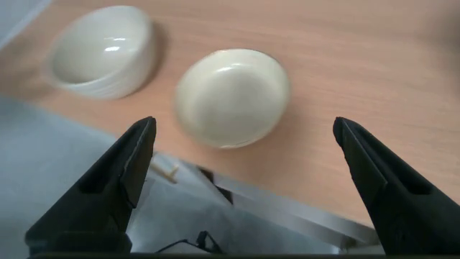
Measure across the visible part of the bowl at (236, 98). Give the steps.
Real size ≈ 13.8 cm
Opposite edges: (175, 98), (289, 98)
Size in the image = 289 − 175 = 114 px
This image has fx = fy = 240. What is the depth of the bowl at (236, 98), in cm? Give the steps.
Distance from the camera = focal length × real size ÷ size in the image = 240 × 13.8 ÷ 114 = 29.1 cm
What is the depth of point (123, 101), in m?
0.345
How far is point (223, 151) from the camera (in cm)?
27.5
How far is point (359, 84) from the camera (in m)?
0.279
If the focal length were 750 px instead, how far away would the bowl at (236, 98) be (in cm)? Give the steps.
Distance from the camera = focal length × real size ÷ size in the image = 750 × 13.8 ÷ 114 = 90.8 cm
